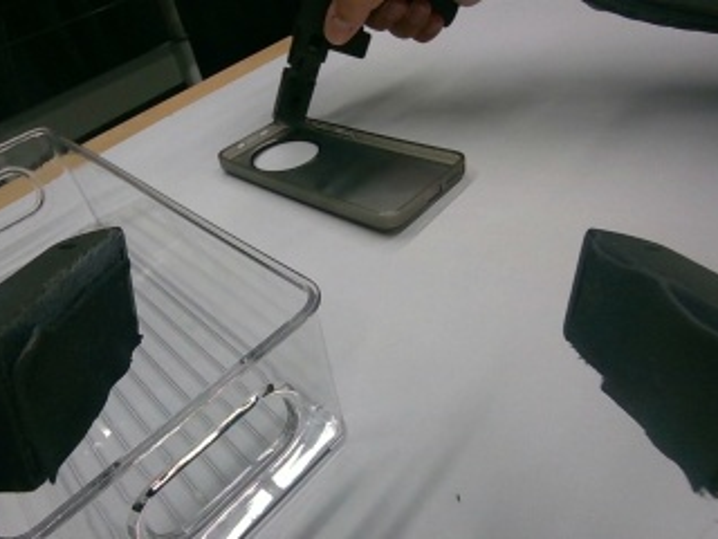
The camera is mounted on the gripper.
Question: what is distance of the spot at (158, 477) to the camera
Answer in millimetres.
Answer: approx. 118 mm

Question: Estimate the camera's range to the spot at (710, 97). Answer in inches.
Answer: approx. 13.4 in

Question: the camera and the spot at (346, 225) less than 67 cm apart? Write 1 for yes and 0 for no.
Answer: 1

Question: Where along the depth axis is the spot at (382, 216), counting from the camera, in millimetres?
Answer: approx. 277 mm

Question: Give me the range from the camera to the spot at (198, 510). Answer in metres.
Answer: approx. 0.146 m

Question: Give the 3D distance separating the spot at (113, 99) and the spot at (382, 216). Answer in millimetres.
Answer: approx. 1750 mm

